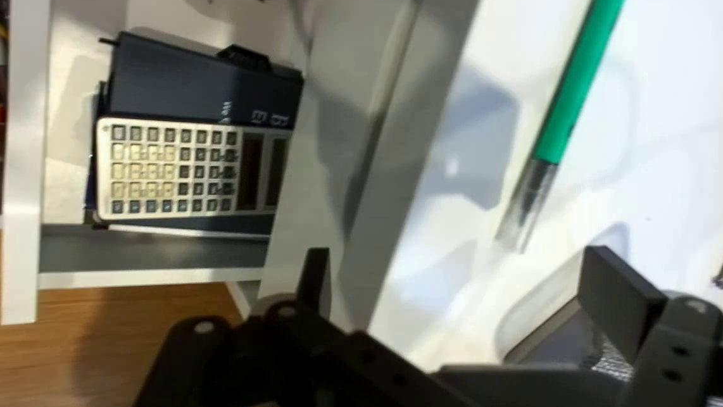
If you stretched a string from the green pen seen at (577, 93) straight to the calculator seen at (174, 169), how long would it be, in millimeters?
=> 263 mm or so.
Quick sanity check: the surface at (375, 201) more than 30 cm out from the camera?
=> No
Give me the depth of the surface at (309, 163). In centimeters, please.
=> Approximately 27.8 cm.
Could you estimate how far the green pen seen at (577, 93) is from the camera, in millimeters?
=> Around 180 mm.
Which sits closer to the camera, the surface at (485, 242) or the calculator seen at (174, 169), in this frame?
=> The surface at (485, 242) is closest.
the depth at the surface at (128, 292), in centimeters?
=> It's roughly 89.4 cm from the lens.
